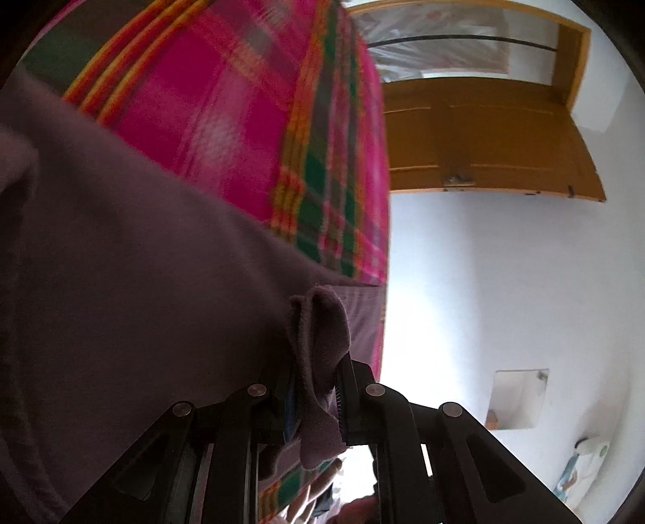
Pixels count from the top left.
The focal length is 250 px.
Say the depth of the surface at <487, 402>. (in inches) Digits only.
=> 45.3
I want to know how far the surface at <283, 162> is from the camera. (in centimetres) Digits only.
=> 15.3
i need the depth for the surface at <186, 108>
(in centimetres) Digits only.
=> 8.3
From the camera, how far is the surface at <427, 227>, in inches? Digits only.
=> 56.1
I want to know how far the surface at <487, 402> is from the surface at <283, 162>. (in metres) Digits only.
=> 1.706
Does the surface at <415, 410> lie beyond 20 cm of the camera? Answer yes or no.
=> No.
